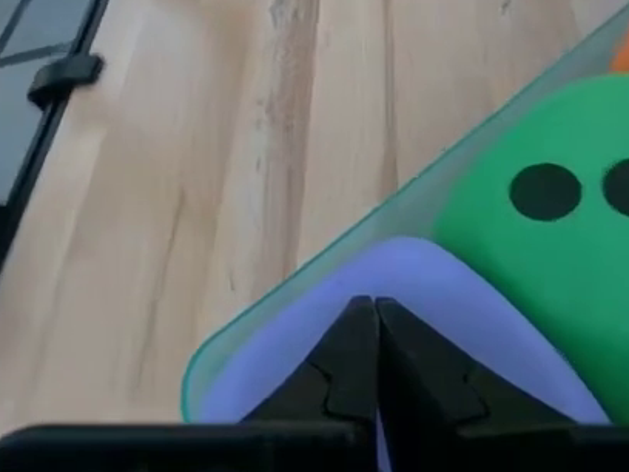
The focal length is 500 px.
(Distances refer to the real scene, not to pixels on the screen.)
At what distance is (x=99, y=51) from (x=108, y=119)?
0.041 m

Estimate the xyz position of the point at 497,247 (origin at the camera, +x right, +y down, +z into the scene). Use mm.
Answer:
(34, 2, 94)

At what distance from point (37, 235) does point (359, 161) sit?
0.130m

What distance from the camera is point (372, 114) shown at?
0.183m

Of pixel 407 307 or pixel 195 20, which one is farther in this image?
pixel 195 20

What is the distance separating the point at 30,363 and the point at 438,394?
0.168m

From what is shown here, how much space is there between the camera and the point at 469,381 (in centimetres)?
6.8

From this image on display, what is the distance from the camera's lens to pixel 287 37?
0.208 m

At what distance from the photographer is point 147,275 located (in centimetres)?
18.1

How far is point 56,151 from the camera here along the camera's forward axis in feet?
0.705

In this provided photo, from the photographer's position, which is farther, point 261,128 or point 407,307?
point 261,128

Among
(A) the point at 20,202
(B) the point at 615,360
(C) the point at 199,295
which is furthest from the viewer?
(A) the point at 20,202

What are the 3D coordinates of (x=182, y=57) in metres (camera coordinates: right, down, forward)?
(-0.057, -0.077, 0.218)

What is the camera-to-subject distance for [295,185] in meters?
0.179

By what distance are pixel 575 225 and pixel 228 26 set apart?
0.178m

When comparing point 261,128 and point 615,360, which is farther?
point 261,128

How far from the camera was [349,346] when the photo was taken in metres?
0.080

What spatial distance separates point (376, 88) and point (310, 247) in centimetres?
6.6

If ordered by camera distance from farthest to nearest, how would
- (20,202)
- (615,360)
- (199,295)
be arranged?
(20,202) > (199,295) > (615,360)

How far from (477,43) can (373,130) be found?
0.170 feet

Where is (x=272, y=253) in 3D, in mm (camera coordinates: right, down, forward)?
(-14, 6, 172)

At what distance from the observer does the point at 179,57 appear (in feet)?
0.716

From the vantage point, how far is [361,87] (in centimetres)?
18.9
